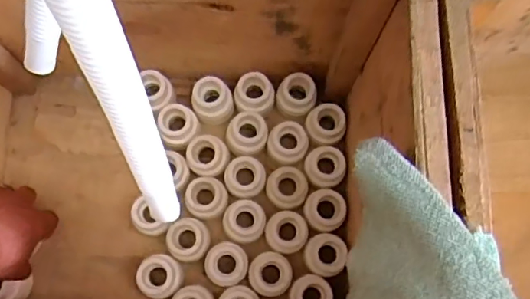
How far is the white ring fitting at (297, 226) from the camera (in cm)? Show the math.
Edge pixels: (264, 232), (308, 232)
True span ~ 4.4 cm
Span in the image = 308 - 264 = 44 px
Focal length ~ 530 px
Depth = focal length * true span / span in the image = 530 * 4.4 / 44 = 53.0 cm
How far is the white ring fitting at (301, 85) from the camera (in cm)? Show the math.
Edge pixels: (296, 72), (296, 116)
True span ~ 4.7 cm
Span in the image = 116 - 72 = 44 px
Depth = focal length * true span / span in the image = 530 * 4.7 / 44 = 56.6 cm
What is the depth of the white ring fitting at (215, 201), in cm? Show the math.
Edge pixels: (184, 198), (228, 198)
True span ~ 4.4 cm
Span in the image = 228 - 184 = 44 px
Depth = focal length * true span / span in the image = 530 * 4.4 / 44 = 53.0 cm
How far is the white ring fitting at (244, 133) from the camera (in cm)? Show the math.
Edge pixels: (246, 111), (246, 155)
True span ~ 4.6 cm
Span in the image = 155 - 111 = 44 px
Depth = focal length * true span / span in the image = 530 * 4.6 / 44 = 55.4 cm
